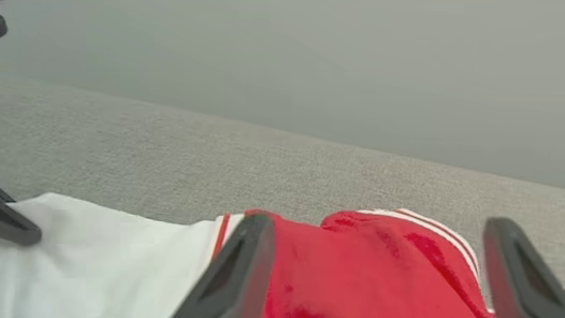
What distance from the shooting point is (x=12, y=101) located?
44.4 cm

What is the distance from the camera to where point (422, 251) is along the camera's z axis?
24.2cm

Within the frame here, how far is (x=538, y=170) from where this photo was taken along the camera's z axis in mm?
593

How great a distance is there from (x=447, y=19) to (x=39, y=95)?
15.63 inches

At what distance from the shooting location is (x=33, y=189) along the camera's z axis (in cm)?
33.4

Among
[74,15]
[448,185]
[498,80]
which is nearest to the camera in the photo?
[448,185]

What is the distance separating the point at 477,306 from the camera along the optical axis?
8.78 inches

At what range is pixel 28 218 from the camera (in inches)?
11.35

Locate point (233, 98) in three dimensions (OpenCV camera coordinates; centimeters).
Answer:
(-6.0, -7.7, 69.9)

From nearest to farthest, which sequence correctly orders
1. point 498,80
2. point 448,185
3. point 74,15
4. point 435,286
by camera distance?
point 435,286, point 448,185, point 498,80, point 74,15

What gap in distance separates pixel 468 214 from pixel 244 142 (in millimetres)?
178

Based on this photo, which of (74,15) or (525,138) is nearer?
(525,138)

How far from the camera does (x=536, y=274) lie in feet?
0.275

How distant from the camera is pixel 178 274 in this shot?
0.270 metres

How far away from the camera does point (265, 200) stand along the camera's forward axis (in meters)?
0.339

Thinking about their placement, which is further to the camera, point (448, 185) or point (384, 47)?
point (384, 47)

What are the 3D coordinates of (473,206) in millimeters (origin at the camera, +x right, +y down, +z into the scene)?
(134, 34, 356)

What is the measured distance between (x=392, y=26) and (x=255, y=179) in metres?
0.306

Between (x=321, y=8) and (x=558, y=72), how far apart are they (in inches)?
10.60

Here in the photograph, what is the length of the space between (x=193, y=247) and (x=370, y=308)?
112mm

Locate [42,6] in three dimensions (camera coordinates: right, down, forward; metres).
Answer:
(-0.308, -0.197, 0.740)

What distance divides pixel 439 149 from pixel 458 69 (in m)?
0.104
